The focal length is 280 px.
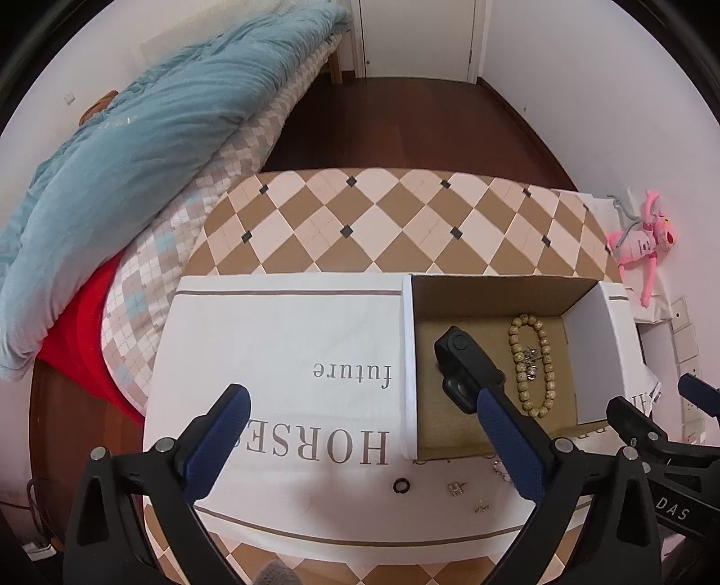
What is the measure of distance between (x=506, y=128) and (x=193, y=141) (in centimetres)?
159.6

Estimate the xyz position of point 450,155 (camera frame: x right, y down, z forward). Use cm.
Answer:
(39.3, -67.0, 105.2)

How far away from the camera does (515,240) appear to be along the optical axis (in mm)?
278

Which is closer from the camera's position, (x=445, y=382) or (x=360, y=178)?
(x=445, y=382)

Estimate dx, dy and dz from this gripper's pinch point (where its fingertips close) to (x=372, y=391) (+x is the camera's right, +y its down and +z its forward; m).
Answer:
(0.009, 0.036, 0.090)

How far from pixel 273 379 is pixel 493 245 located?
0.861 ft

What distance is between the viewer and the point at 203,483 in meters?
0.062

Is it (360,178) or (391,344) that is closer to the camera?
(391,344)

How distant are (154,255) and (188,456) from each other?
322 mm

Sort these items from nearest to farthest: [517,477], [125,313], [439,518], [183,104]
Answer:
[517,477] → [439,518] → [125,313] → [183,104]

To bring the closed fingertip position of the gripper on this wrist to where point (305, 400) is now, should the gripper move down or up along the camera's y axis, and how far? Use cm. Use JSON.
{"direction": "down", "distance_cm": 4.5}

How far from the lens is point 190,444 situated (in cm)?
6.5

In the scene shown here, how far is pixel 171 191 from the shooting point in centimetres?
30.0

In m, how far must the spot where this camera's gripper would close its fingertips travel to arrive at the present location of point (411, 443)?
0.049

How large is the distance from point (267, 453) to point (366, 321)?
0.147 metres

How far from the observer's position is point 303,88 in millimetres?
663

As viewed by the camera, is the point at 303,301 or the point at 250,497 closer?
the point at 250,497

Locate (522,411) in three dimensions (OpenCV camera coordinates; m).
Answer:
(0.140, 0.092, 0.199)

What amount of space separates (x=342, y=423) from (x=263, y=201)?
28.4cm

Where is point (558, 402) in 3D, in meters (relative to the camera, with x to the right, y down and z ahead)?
(0.182, 0.090, 0.198)

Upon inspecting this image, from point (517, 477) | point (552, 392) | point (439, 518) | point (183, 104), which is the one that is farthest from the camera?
point (183, 104)

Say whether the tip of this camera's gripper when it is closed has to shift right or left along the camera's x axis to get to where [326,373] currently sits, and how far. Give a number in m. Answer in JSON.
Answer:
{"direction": "left", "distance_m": 0.030}

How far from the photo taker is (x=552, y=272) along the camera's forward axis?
258 millimetres

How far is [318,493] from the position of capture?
0.605ft

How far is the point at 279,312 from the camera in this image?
257mm

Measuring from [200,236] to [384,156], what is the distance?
0.976 metres

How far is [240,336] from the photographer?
0.248 m
